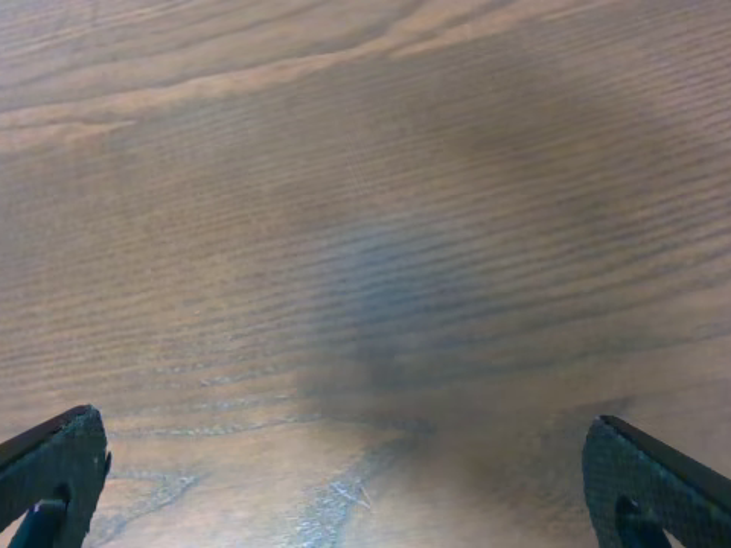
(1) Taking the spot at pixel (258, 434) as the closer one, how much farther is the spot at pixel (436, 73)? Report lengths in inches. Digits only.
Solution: 2.1
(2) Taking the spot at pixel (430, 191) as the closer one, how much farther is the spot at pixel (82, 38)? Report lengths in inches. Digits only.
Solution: 2.6
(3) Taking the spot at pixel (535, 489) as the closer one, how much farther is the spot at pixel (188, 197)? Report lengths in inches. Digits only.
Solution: 2.4
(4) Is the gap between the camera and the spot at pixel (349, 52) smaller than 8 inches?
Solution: No.
